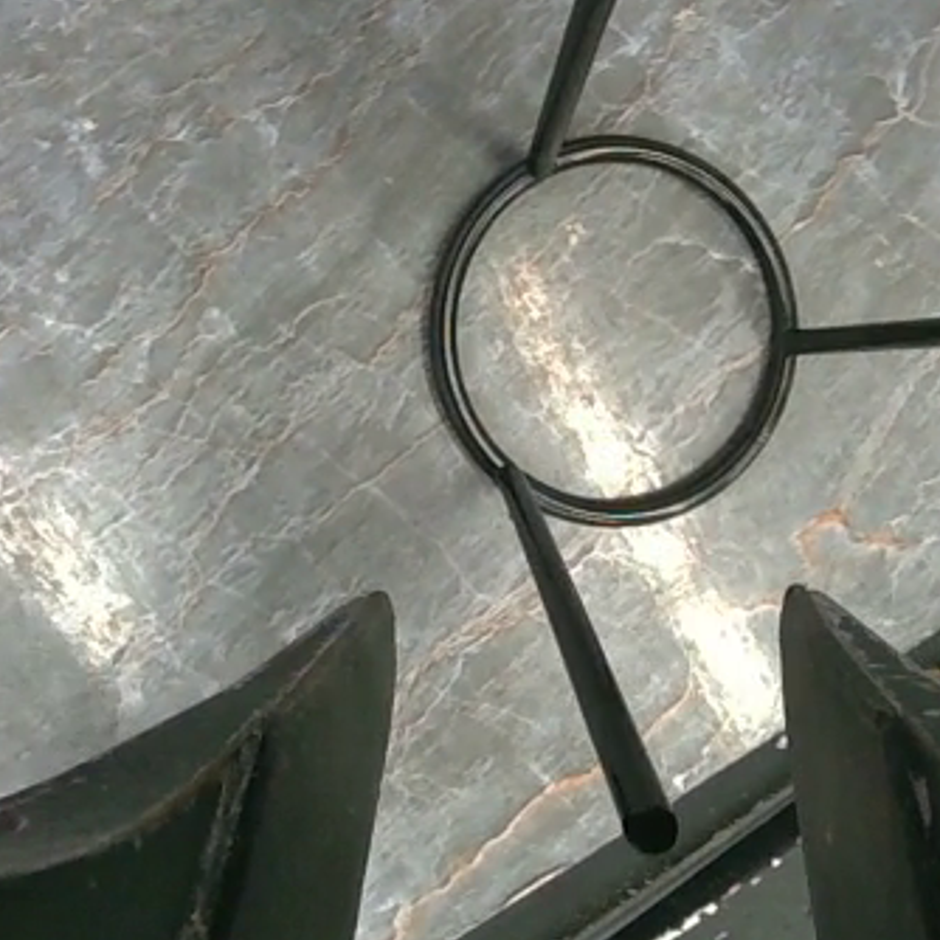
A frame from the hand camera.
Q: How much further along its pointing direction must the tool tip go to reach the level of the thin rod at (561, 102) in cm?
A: About 9.0 cm
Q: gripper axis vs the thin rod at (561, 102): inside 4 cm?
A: Yes
